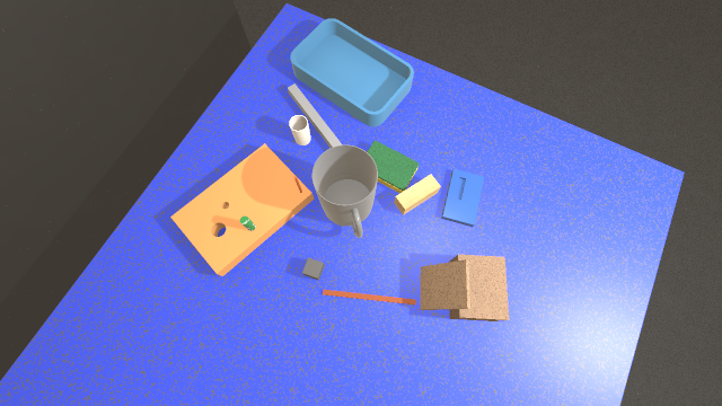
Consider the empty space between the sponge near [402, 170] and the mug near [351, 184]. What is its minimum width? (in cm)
1.5
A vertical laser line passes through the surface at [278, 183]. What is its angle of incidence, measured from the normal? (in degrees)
0
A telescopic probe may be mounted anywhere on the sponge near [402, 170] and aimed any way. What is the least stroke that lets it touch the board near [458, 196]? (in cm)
6.0
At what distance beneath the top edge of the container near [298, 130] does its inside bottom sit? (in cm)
5.0
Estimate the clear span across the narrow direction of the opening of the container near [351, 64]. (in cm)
11.9
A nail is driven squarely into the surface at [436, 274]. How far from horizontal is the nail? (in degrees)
32
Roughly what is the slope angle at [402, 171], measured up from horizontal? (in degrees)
0
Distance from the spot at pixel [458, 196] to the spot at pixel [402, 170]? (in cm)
10.7
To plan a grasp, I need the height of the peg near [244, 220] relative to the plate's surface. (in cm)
4.0
